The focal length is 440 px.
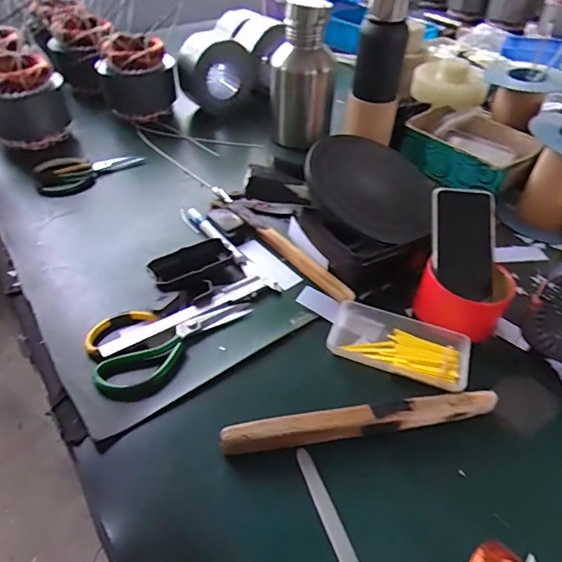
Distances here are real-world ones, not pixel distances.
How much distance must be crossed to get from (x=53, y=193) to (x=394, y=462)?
695 mm

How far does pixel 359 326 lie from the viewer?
0.550 m

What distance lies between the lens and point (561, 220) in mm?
709

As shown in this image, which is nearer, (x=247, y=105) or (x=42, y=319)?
(x=42, y=319)

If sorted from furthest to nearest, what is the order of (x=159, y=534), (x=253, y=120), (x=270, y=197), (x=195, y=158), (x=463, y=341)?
(x=253, y=120)
(x=195, y=158)
(x=270, y=197)
(x=463, y=341)
(x=159, y=534)

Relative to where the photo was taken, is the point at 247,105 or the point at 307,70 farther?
the point at 247,105

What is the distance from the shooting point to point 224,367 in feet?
1.631

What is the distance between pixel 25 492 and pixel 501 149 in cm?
133.7

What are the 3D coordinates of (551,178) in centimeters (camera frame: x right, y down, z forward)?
(41.6, -15.8, 67.8)

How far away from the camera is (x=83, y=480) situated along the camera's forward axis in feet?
1.354

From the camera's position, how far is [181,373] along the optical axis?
48.9cm

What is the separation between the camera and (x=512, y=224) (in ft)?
2.348

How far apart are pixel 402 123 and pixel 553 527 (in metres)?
0.670

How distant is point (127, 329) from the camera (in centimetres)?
53.1

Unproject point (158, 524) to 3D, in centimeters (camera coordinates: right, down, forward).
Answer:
(-10.8, 21.5, 39.0)

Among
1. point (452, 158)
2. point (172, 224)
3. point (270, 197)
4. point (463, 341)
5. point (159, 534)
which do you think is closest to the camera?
point (159, 534)

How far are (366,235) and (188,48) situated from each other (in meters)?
0.648

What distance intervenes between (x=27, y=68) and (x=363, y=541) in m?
0.900

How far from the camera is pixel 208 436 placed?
44.1 centimetres

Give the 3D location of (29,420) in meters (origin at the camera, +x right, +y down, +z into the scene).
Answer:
(-0.711, 0.393, 1.245)

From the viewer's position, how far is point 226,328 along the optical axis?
53.8cm

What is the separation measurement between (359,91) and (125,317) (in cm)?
52.4
